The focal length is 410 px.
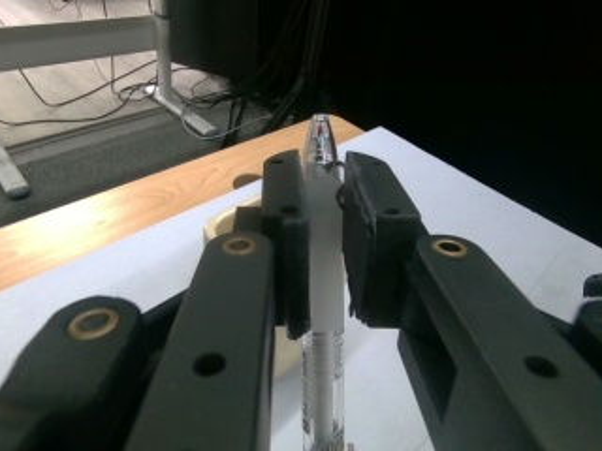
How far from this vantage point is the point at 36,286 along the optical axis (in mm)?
323

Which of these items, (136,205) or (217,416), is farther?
(136,205)

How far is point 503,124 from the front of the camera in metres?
1.167

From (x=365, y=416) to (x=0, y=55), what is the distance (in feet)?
5.255

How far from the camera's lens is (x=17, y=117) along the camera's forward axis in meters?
1.586

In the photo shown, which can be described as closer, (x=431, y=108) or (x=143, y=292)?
(x=143, y=292)

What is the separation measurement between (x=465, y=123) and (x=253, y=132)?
35.75 inches

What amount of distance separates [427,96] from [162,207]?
109.7 centimetres

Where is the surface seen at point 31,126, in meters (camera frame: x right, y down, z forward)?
(-1.054, -0.385, 1.552)

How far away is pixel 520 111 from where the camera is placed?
112.2cm

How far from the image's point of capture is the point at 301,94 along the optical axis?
1.558m

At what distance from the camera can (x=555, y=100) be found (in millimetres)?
1053

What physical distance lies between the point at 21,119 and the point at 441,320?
6.348ft

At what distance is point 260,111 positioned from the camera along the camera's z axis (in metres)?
1.962

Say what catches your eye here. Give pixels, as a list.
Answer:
- clear pen (322, 282)

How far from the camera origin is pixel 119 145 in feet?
5.134

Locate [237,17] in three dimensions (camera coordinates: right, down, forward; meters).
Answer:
(-0.257, -0.846, 1.642)

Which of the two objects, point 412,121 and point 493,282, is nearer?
point 493,282
